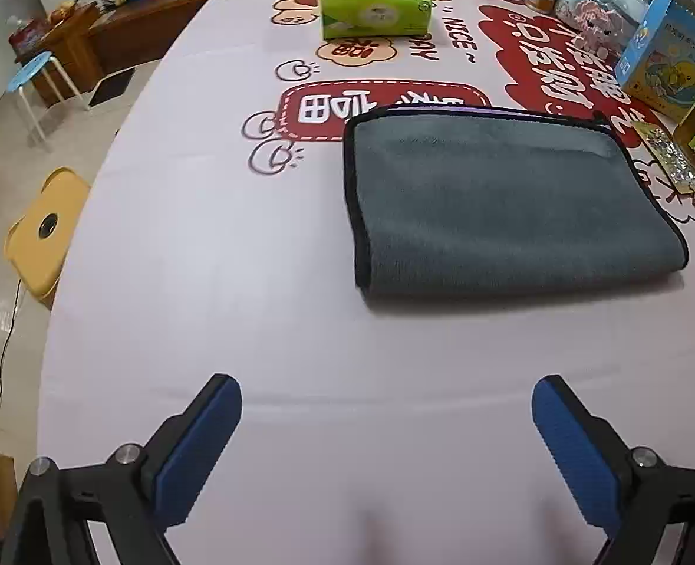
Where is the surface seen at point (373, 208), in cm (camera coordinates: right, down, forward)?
(1.7, -5.0, 24.1)

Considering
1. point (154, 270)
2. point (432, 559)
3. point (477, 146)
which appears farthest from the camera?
point (477, 146)

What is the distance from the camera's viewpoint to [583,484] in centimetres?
6.8

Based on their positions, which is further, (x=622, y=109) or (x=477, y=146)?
(x=622, y=109)

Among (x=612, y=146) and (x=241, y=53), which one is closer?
(x=612, y=146)

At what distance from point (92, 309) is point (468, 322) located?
0.29m

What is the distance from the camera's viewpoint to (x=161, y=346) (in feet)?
0.76

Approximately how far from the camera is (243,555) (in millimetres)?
175

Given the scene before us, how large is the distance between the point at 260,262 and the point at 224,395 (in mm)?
160

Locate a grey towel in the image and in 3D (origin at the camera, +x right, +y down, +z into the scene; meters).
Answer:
(503, 197), at (0.121, -0.067, 0.259)

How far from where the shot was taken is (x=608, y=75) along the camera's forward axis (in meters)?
0.37

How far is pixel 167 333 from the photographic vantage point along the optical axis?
9.26 inches

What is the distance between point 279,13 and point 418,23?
211 millimetres

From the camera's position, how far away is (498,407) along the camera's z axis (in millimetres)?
209

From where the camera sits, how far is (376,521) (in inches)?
7.26

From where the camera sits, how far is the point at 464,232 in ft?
0.79

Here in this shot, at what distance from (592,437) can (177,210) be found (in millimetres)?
306

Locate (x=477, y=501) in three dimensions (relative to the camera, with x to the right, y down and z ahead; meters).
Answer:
(0.077, 0.137, 0.186)
